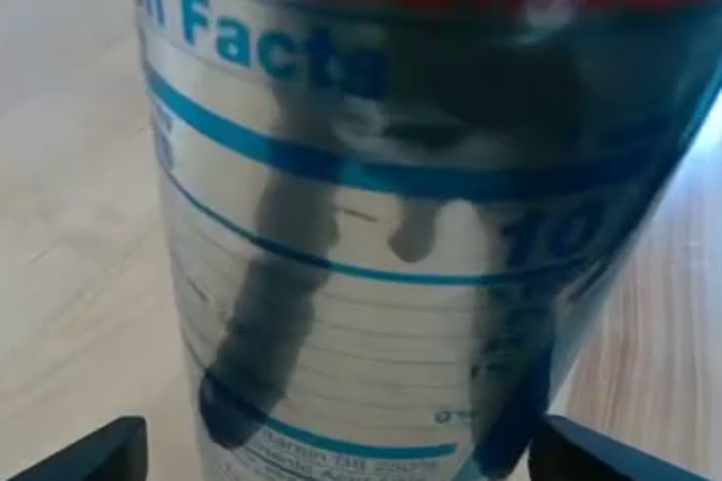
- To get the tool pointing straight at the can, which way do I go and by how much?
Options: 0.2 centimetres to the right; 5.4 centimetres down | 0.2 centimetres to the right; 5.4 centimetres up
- 0.2 centimetres to the right; 5.4 centimetres up
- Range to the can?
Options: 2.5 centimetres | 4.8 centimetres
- 4.8 centimetres
